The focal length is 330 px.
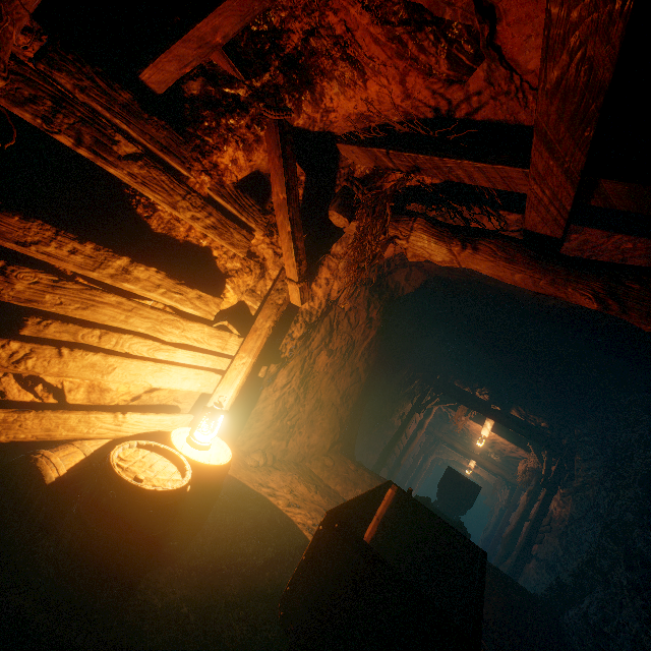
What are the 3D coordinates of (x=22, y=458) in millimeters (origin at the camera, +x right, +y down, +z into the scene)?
(-2273, 997, 2445)

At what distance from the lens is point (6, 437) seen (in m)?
2.31

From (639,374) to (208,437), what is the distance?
784 centimetres

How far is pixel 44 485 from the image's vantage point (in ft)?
7.74

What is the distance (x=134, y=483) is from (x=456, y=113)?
11.5 feet

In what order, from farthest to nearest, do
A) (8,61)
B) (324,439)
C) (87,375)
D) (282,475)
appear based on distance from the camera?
1. (324,439)
2. (282,475)
3. (87,375)
4. (8,61)

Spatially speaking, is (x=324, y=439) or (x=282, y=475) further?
(x=324, y=439)

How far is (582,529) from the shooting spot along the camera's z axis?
293 inches

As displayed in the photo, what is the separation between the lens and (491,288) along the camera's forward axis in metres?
5.69

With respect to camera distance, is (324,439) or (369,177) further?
(324,439)

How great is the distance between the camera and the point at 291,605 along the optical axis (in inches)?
84.0

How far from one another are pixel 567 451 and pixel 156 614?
34.0ft

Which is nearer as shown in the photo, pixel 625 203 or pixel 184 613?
pixel 625 203

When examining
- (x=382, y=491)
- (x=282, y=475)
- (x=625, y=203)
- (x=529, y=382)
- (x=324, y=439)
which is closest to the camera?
(x=625, y=203)

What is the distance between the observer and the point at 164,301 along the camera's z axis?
2.82 meters

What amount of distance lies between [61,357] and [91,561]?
138cm

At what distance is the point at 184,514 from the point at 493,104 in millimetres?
3895

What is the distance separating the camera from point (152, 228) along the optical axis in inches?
103

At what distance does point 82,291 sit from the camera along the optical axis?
2.32m

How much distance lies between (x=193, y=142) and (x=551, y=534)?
12.5 metres

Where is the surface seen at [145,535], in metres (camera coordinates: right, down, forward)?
(-1.22, 1.42, 2.21)

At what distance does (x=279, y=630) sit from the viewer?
9.69 ft

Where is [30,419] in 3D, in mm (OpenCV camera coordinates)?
(-2156, 687, 2375)
